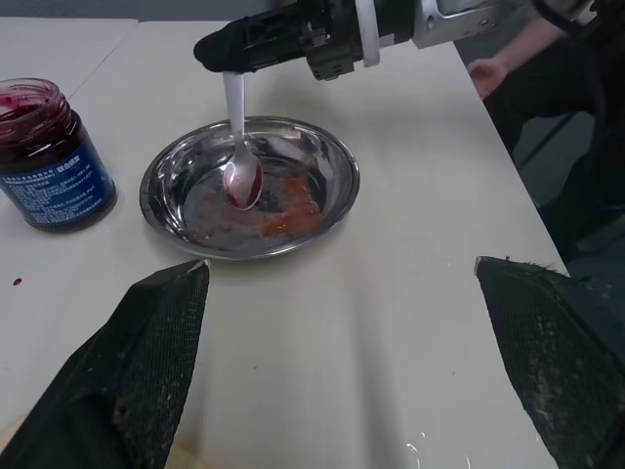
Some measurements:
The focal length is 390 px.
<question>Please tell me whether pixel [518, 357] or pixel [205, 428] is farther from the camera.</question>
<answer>pixel [205, 428]</answer>
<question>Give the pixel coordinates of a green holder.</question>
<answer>can't see any green holder</answer>
